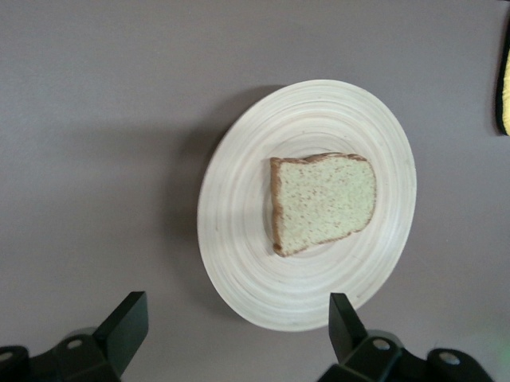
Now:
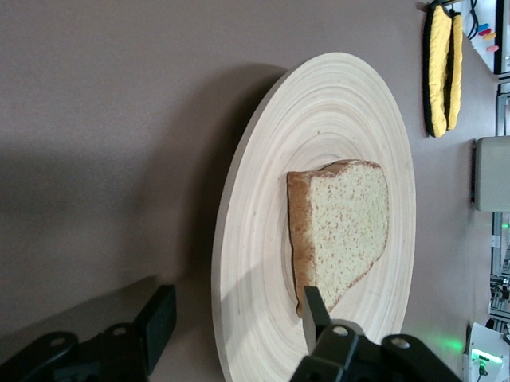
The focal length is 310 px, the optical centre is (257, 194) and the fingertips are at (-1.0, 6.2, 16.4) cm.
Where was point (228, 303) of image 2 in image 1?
[207, 221]
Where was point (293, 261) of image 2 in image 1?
[273, 215]
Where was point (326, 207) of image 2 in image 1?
[297, 183]
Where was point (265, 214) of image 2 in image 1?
[248, 181]
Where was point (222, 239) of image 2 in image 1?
[202, 188]
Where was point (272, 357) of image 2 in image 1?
[244, 266]
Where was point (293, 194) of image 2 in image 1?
[272, 172]
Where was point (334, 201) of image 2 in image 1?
[306, 180]
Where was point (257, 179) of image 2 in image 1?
[238, 160]
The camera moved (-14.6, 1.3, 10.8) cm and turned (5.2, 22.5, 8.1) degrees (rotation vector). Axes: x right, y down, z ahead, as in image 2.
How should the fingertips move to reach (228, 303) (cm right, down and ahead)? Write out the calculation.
Same point in image 1: (207, 221)
Lens distortion: small
Without the rotation = (207, 221) rotated by (-5.2, -22.5, -8.1) degrees = (72, 274)
Shift in x = 72 - 228 = -156 px
Pixels from centre = 72 - 257 = -185 px
Depth = (focal length · move right - pixels from centre · move ahead) / shift = (310 · (-14.6) - (-185) · 10.8) / (-156) = (-4526 - (-1998)) / (-156) = -2528 / (-156) = 16.2 cm
Right of the camera = (x - centre x) · depth / focal length = (228 - 257) · 16.2 / 310 = -1.5 cm
Down from the camera = (y - centre y) · depth / focal length = (303 - 194) · 16.2 / 310 = 5.7 cm
From the fingertips = (right, down, depth) - fingertips = (-1.5, 5.7, 16.2) - (-1.0, 6.2, 16.4) = (-0.5, -0.5, -0.2) cm
Between the fingers? yes
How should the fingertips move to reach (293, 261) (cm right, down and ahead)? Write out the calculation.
Same point in image 1: (273, 215)
Lens distortion: small
Without the rotation = (273, 215) rotated by (-5.2, -22.5, -8.1) degrees = (152, 252)
Shift in x = 152 - 293 = -141 px
Pixels from centre = 152 - 257 = -105 px
Depth = (focal length · move right - pixels from centre · move ahead) / shift = (310 · (-14.6) - (-105) · 10.8) / (-141) = (-4526 - (-1134)) / (-141) = -3392 / (-141) = 24.1 cm
Right of the camera = (x - centre x) · depth / focal length = (293 - 257) · 24.1 / 310 = 2.8 cm
Down from the camera = (y - centre y) · depth / focal length = (261 - 194) · 24.1 / 310 = 5.2 cm
From the fingertips = (right, down, depth) - fingertips = (2.8, 5.2, 24.1) - (-1.0, 6.2, 16.4) = (3.8, -1.0, 7.7) cm
Between the fingers? no
